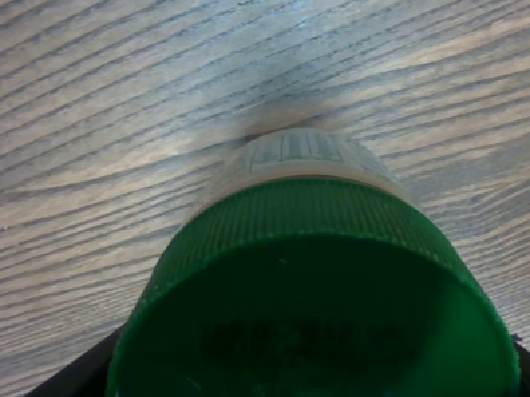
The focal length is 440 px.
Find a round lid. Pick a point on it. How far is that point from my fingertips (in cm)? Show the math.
Where the fingertips would meet: pixel (304, 345), depth: about 9.5 cm
Round lid: pixel (315, 325), depth: about 6.4 cm
Forward = object depth - fingertip depth = 6.4 - 9.5 = -3.1 cm
Right of the fingertips: about 0.2 cm
Down from the fingertips: about -1.4 cm
Straight-line distance = sqrt(forward^2 + right^2 + down^2) = sqrt((-3.1)^2 + 0.2^2 + (-1.4)^2) = 3.4 cm
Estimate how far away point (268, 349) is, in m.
0.07
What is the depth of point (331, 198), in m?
0.07
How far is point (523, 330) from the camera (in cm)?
22.3
